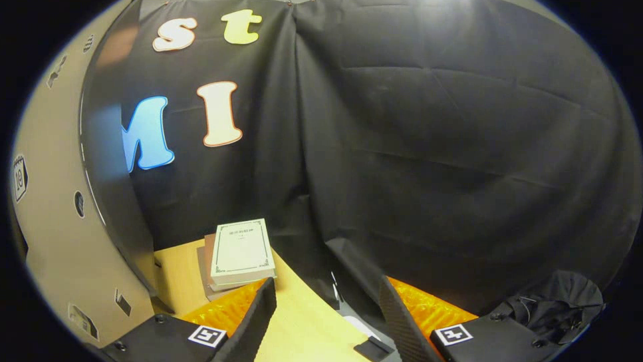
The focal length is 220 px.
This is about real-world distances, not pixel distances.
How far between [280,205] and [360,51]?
31.00 inches

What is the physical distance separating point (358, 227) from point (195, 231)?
662 mm

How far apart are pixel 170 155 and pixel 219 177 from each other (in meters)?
0.21

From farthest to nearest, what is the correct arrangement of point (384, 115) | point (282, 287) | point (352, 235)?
point (352, 235), point (384, 115), point (282, 287)

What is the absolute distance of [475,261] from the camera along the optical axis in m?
0.58

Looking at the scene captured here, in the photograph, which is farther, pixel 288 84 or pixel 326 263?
pixel 326 263

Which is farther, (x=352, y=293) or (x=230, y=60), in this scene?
(x=352, y=293)

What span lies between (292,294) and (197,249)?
1.290 feet

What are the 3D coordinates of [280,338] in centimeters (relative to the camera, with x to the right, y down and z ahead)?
(-9.9, 40.5, 35.4)

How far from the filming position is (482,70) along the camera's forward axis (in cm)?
42.8

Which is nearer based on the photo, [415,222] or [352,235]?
[415,222]

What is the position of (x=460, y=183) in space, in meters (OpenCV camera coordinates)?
(0.444, 0.004, 0.579)

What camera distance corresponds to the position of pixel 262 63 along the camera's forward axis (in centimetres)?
74.5

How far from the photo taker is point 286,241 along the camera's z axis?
985 mm

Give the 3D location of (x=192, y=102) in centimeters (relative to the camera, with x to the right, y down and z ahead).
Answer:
(-45.7, -32.5, 60.9)

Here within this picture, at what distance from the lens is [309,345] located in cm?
33.8

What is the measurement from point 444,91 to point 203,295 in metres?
0.99

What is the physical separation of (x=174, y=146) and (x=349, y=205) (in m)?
0.72

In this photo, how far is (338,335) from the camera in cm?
36.4

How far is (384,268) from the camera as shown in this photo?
2.736ft

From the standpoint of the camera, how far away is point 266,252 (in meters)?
0.53

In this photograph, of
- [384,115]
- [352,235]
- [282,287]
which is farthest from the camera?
[352,235]

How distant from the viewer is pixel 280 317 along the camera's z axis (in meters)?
0.42
